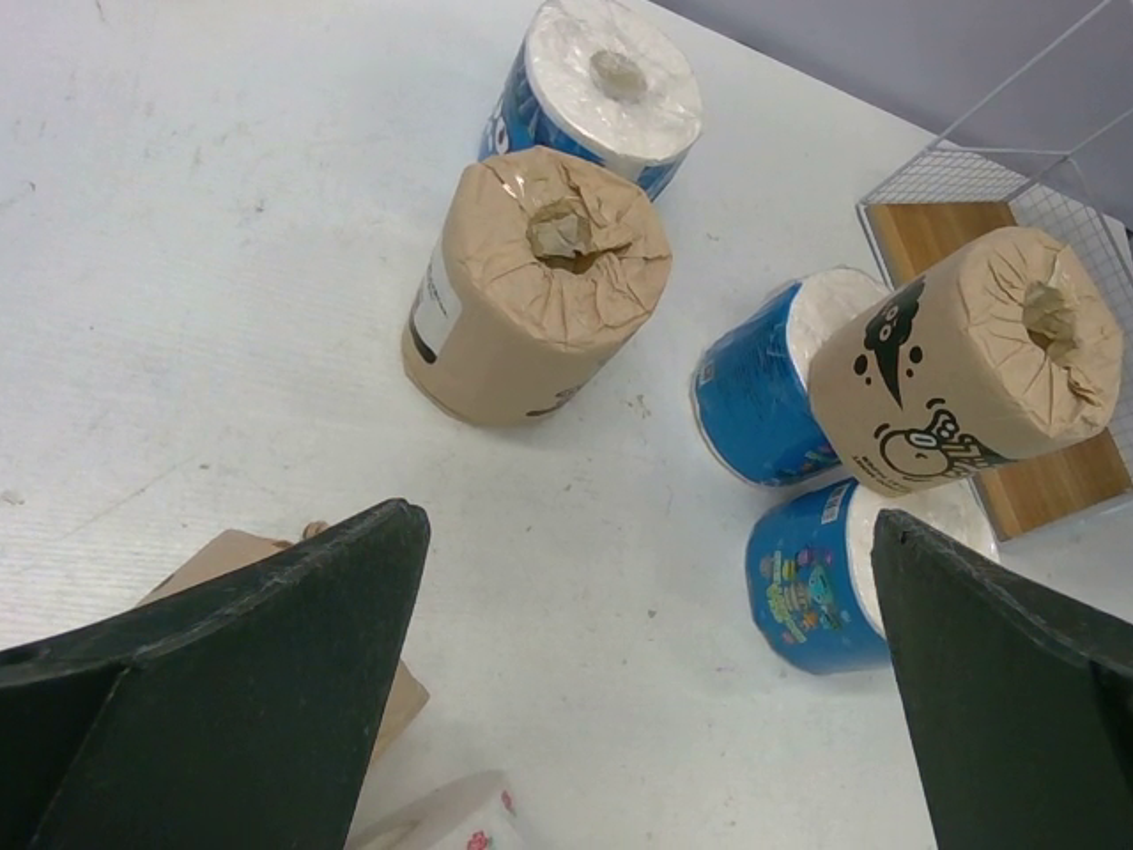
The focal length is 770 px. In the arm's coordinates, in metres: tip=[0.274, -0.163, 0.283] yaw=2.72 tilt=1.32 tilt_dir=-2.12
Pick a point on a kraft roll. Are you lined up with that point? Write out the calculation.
Kraft roll: pixel (542, 284)
Where the gripper would land if it went straight down: (398, 662)
Offset right in the picture ~ 0.018 m
Offset up in the picture ~ 0.151 m
Picture right, in the arm's axes = (cos(yaw), sin(yaw)) = (cos(2.72), sin(2.72)) = (-0.912, 0.409)
Picture up, in the arm's axes = (-sin(yaw), cos(yaw)) = (-0.409, -0.912)
Move = offset right * picture right + offset up * picture up = 0.018 * (-0.912, 0.409) + 0.151 * (-0.409, -0.912) = (-0.078, -0.130) m
Goal = tip + move = (0.274, -0.163) + (-0.078, -0.130) = (0.196, -0.293) m
Length of the move = sqrt((-0.078)**2 + (-0.130)**2) = 0.152 m
Lined up (within 0.02 m)? 0.152 >= 0.02, so no
